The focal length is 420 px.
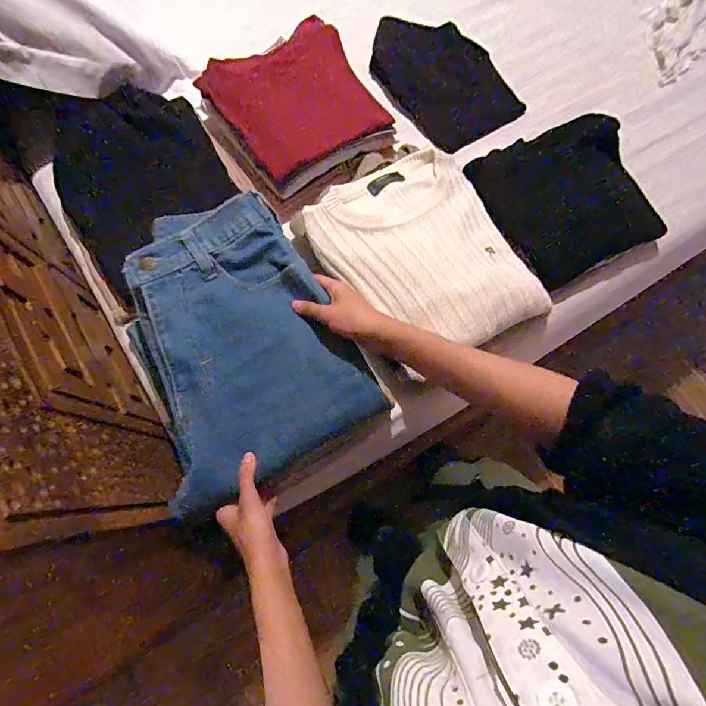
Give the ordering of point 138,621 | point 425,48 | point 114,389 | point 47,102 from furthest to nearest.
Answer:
point 425,48, point 47,102, point 114,389, point 138,621

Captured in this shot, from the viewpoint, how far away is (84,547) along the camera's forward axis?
0.319 metres

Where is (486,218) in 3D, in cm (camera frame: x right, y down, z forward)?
(18.9, -18.9, 61.0)

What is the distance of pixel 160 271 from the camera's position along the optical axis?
0.466 meters

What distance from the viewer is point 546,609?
203 mm

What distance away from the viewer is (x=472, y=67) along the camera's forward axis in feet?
2.472

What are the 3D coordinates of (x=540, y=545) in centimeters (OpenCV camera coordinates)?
(10.2, 10.4, 22.3)

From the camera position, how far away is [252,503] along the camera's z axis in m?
0.420

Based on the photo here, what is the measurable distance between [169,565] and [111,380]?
271 mm

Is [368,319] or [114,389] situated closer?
[368,319]

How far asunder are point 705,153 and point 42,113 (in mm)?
1134

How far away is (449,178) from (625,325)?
27.98 inches

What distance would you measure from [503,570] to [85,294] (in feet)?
2.131

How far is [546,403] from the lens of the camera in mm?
350

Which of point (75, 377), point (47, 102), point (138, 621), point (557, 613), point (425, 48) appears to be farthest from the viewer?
point (425, 48)

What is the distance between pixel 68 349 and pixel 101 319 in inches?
6.41

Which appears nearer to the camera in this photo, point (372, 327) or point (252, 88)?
point (372, 327)

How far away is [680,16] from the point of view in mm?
766

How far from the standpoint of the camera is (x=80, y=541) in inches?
12.47

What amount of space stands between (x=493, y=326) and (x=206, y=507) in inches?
15.66

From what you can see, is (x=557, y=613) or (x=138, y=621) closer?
(x=557, y=613)

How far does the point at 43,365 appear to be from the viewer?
405mm

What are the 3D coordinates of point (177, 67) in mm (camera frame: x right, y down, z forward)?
(-285, -462, 721)
